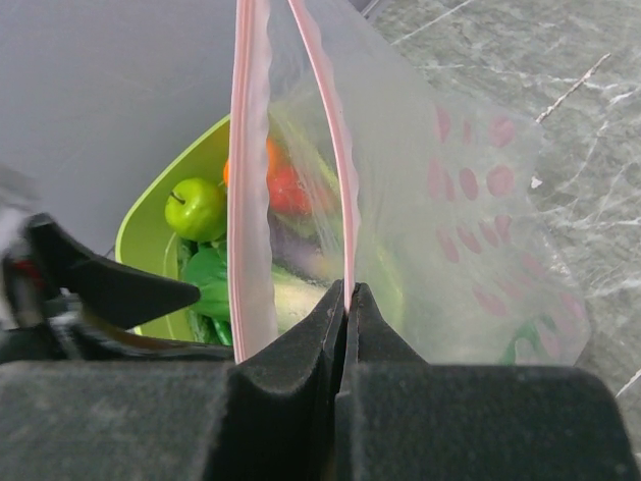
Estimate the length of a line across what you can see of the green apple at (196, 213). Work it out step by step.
True size ≈ 7.8 cm
Opposite edges: (196, 177), (196, 241)
Size in the image = 241 - 177 = 64 px
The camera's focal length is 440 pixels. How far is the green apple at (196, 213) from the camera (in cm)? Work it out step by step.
Depth = focal length × true size / size in the image = 440 × 7.8 / 64 = 53.6 cm
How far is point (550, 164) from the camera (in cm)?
44.5
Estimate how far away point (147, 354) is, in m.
0.234
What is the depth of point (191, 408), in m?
0.031
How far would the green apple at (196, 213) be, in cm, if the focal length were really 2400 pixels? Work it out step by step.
Depth = focal length × true size / size in the image = 2400 × 7.8 / 64 = 292.5 cm
